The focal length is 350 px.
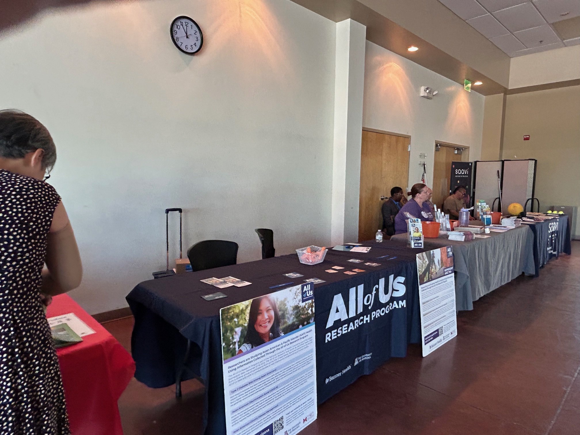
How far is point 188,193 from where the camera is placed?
3.46 metres

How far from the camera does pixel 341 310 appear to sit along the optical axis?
1.94 metres

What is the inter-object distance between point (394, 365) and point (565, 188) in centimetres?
793

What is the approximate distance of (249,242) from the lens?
4023 millimetres

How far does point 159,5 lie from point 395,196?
415cm

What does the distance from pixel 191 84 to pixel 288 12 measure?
5.36 ft

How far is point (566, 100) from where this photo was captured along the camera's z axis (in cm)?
774

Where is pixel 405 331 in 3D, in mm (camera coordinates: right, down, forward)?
(770, 763, 2355)

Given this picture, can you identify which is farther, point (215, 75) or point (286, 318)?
point (215, 75)

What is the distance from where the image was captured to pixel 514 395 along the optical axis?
2.10 m

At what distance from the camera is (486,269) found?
3.45 m

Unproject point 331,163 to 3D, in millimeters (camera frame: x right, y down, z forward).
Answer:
(570, -743, 4840)

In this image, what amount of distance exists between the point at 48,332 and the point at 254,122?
325cm

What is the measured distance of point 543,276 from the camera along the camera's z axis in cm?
476

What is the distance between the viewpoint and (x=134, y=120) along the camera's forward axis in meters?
3.07

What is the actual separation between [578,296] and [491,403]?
2.86 m

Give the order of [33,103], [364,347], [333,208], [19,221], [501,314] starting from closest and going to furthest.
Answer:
[19,221] → [364,347] → [33,103] → [501,314] → [333,208]

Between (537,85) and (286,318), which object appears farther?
(537,85)

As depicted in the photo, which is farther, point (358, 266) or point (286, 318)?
point (358, 266)

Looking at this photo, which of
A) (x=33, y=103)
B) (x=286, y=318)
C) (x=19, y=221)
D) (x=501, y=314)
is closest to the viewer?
(x=19, y=221)

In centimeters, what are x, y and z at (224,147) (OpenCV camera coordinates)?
(-68, -73, 369)

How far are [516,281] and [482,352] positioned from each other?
2.48 meters

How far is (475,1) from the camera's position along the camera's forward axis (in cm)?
530
